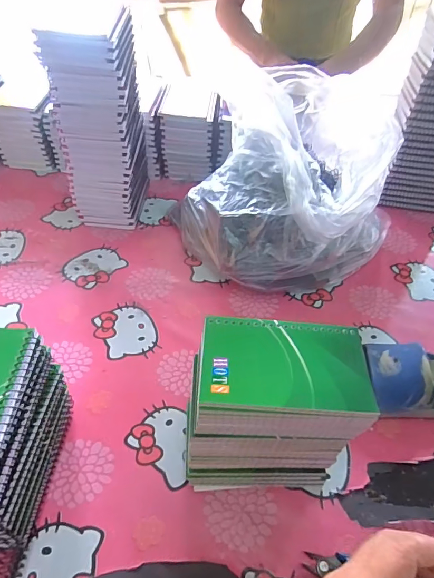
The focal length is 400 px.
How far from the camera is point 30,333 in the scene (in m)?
0.33

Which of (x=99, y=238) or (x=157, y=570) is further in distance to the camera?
(x=99, y=238)

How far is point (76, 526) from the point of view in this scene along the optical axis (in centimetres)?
35.9

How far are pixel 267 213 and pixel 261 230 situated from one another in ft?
0.07

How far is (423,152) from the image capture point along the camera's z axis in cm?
64.7

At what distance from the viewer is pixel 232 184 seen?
1.789 ft

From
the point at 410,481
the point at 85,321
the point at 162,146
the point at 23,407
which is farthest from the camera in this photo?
the point at 162,146

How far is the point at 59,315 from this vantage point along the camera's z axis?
519 millimetres

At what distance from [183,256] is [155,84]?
1377mm

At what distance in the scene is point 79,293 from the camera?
1.797ft

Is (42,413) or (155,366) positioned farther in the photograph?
(155,366)

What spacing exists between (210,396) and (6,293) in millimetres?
382

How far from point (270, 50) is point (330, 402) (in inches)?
41.16

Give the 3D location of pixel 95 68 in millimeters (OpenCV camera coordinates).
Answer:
(-139, -253, 454)

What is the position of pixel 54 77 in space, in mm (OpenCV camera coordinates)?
(-188, -245, 458)

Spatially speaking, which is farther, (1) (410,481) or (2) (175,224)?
(2) (175,224)

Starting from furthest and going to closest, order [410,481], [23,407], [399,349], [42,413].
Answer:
[399,349], [410,481], [42,413], [23,407]

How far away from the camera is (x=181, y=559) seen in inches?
13.53

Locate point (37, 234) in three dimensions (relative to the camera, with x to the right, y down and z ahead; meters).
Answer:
(-0.281, -0.086, 0.622)

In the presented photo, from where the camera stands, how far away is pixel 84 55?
0.44 m

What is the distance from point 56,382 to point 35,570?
15.3 centimetres

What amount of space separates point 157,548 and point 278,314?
29.8 cm

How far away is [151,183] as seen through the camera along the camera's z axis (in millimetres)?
746
